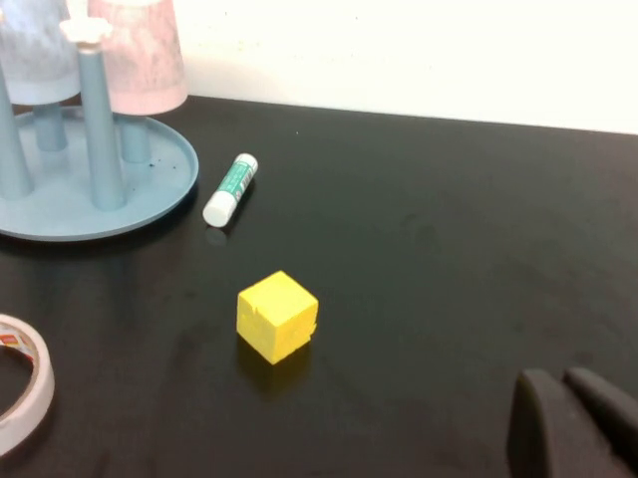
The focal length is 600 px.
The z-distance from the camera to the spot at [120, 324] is 14.2 inches.
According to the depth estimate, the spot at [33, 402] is 11.6 inches from the camera.
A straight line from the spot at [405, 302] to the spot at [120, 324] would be 7.2 inches long.
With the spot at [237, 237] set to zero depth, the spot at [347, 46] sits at 5.3 inches.
